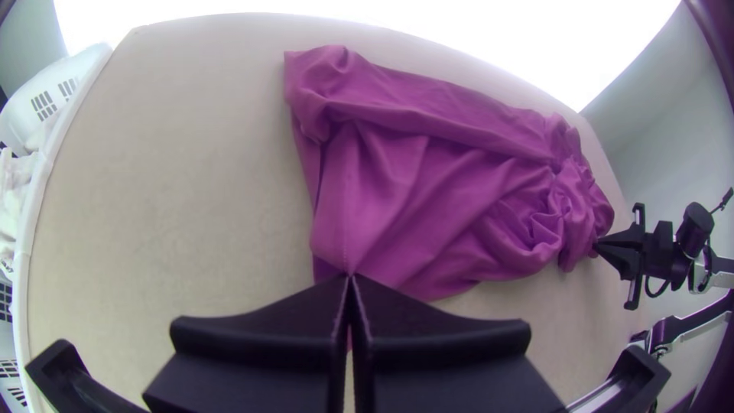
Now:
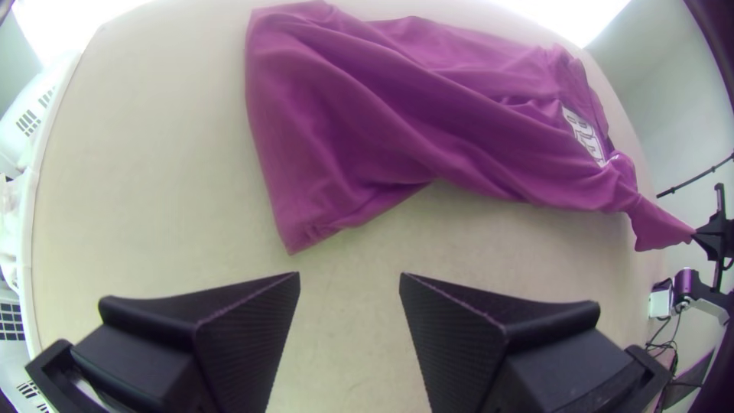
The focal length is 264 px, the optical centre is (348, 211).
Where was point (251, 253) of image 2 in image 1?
[272, 289]
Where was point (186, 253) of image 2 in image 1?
[208, 281]
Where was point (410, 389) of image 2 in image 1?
out of view
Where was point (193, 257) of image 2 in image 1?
[215, 285]
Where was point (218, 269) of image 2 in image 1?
[239, 300]
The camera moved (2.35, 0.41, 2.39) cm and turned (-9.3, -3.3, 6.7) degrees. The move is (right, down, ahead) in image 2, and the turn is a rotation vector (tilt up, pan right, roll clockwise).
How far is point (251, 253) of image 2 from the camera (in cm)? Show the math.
Match in image 1: (272, 289)
Lens distortion: small
With the camera's turn undone = (272, 289) rotated by (9.3, 3.3, -6.7) degrees = (297, 250)
Parallax in x = 297 - 251 = 46 px
Pixels from centre = 297 - 348 = -51 px
Depth = (focal length * move right - pixels from centre * move ahead) / parallax = (264 * 2.35 - (-51) * 2.39) / 46 = (620.4 - (-121.89)) / 46 = 742.29 / 46 = 16.1 cm
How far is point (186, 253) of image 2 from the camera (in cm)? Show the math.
Match in image 1: (208, 281)
Lens distortion: too large to triangulate
Estimated depth ≈ 14.8 cm
